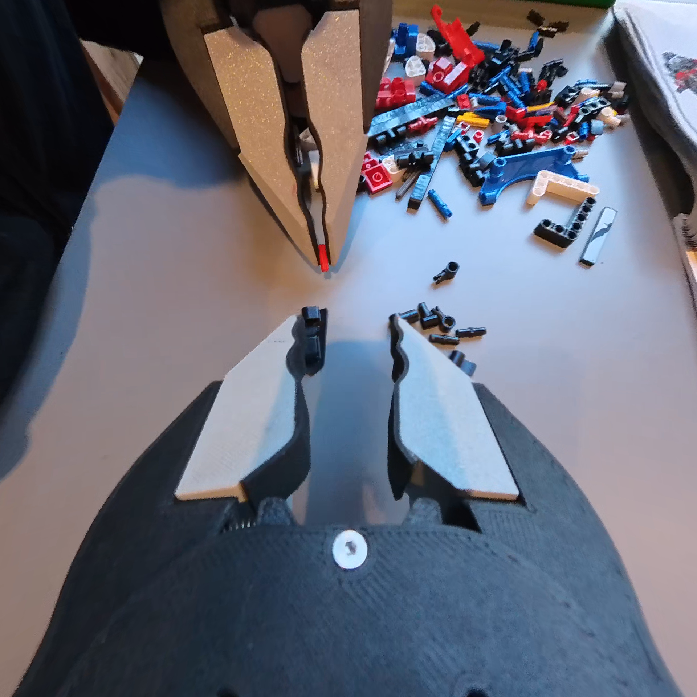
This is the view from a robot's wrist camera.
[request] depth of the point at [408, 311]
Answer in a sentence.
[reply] It's about 6.5 inches away.
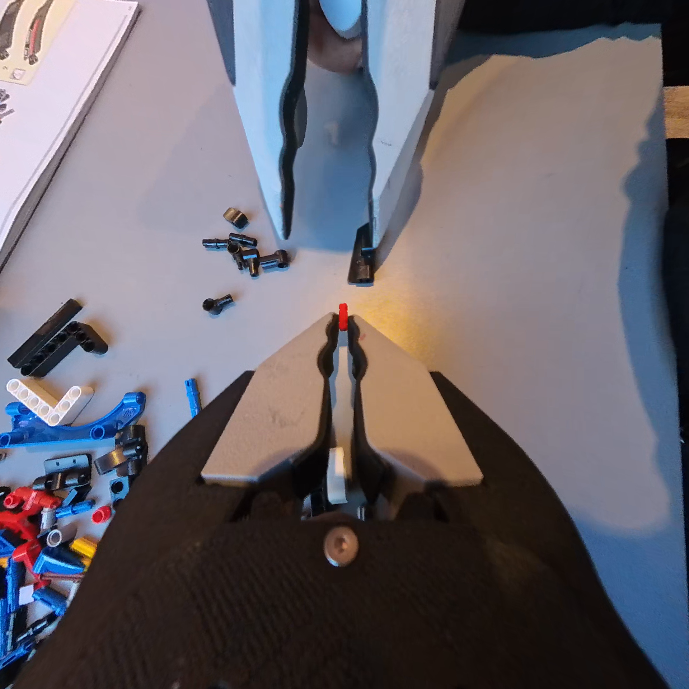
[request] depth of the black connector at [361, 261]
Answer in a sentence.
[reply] It's about 6.5 inches away.
